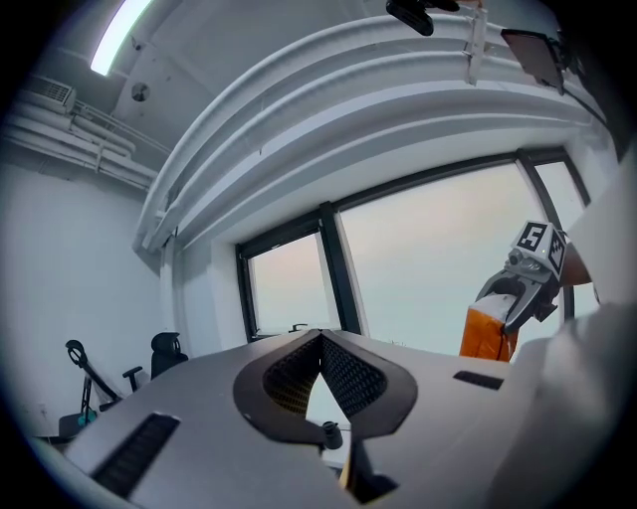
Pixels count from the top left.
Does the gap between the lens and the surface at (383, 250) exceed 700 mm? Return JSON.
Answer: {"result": true}
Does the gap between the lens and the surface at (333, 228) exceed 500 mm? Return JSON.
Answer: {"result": true}
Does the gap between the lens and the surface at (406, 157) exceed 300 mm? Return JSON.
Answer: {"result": true}
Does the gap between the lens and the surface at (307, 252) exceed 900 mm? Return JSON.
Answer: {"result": true}
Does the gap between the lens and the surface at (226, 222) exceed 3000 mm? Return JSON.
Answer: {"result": false}
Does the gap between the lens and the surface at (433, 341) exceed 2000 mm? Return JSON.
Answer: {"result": false}
